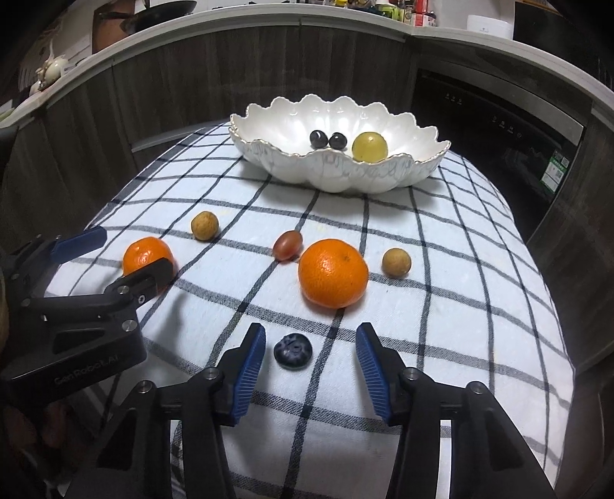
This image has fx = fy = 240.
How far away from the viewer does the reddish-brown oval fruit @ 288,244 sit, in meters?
Approx. 0.18 meters
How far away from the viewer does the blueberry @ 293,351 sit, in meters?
Approx. 0.13 meters
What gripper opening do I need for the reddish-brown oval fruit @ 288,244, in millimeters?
Approx. 19 millimeters
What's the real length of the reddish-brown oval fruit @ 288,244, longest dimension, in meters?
Approx. 0.03 meters
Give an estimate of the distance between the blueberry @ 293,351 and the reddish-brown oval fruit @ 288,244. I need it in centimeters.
Approx. 8 centimeters
